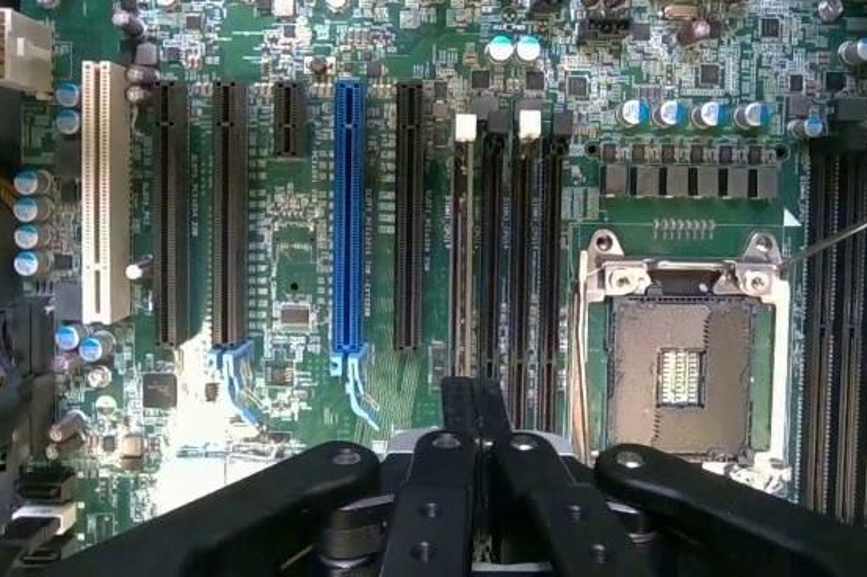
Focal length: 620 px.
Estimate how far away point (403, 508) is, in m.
0.083
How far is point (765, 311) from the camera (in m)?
0.214
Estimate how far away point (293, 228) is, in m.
0.214
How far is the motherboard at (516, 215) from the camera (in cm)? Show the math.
Actual size ≈ 26.9 cm
Endpoints: (25, 246), (811, 197)
Size in pixels = √((811 - 25)² + (246 - 197)²) = 788 px
Depth = focal length × actual size / size in pixels = 620 × 26.9 / 788 = 21.2 cm
